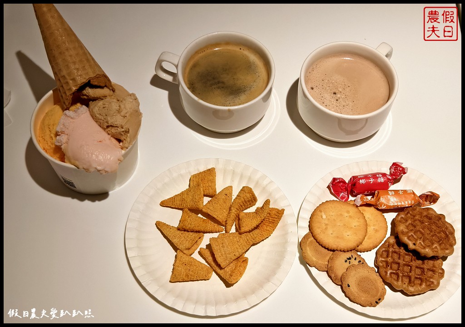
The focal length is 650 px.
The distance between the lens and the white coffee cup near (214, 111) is 60.6 centimetres.
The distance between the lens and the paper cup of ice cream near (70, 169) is 57.1 centimetres.
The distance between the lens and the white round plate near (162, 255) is 60.5 centimetres.
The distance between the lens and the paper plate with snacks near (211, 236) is 61.2 centimetres.
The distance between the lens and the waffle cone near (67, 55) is 56.3 centimetres.
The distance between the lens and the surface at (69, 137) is 56.2 centimetres.
